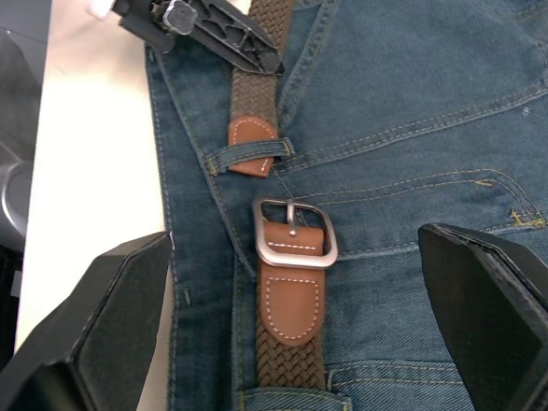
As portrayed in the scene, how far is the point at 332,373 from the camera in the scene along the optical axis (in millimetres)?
163

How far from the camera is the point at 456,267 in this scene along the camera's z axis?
7.8 cm

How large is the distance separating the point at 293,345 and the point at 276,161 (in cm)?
10.5

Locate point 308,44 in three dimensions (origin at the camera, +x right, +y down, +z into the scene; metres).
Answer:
(0.025, -0.116, 0.261)

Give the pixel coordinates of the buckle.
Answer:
(294, 233)

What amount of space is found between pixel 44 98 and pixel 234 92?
4.75 inches

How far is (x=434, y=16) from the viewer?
276 mm

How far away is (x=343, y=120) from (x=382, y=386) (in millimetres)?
155

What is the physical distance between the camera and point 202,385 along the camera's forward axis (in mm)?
164

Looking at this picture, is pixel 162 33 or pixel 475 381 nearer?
pixel 475 381

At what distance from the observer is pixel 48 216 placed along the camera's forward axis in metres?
0.20

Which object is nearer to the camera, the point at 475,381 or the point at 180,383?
the point at 475,381

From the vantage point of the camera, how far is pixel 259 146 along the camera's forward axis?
203mm

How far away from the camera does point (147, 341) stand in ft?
0.27

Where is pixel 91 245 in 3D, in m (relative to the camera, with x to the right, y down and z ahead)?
(-0.097, 0.021, 0.196)

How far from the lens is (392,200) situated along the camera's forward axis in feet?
0.69

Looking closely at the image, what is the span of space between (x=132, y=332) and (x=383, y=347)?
0.14 meters

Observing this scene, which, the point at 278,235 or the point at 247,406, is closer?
the point at 247,406
